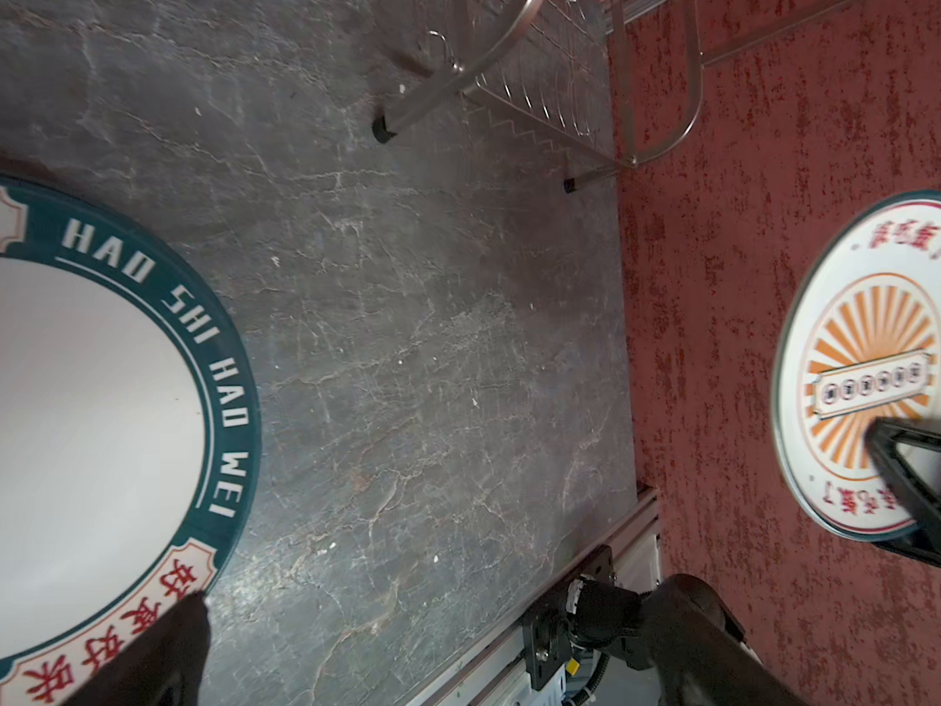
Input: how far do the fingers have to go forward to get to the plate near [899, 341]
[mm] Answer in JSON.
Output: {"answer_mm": 169}
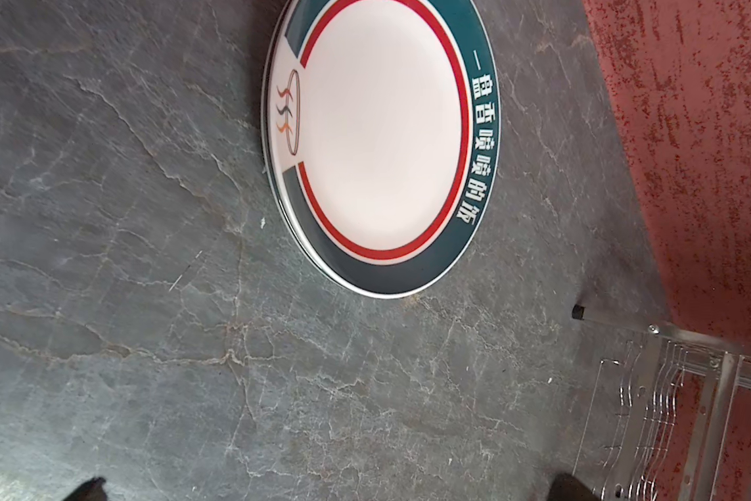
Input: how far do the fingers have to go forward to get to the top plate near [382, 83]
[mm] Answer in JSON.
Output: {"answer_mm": 239}
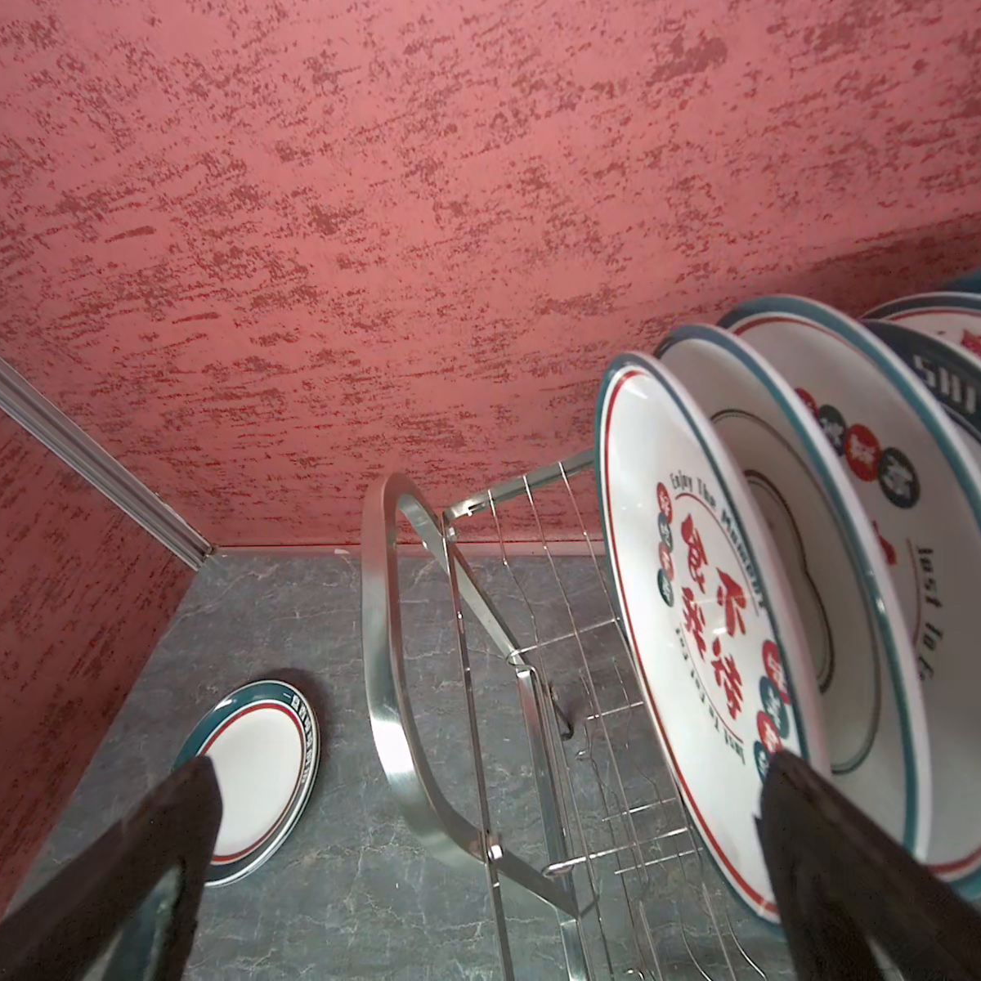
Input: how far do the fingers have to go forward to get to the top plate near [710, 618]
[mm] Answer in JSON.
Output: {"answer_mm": 112}
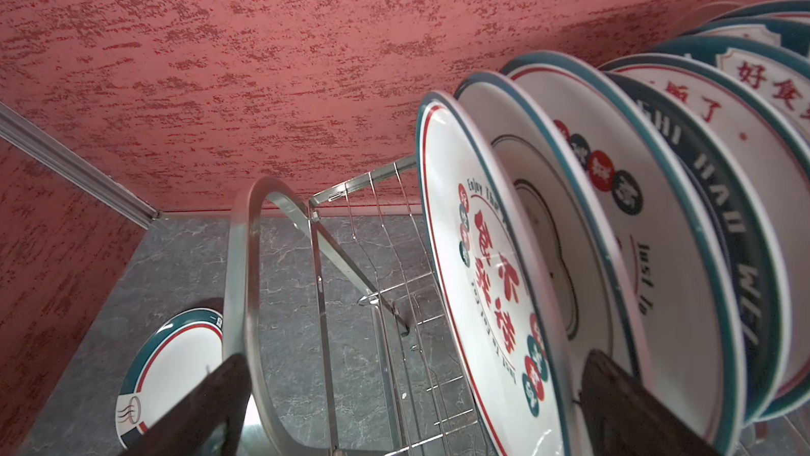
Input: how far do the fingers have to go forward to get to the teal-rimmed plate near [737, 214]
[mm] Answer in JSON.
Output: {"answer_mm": 44}
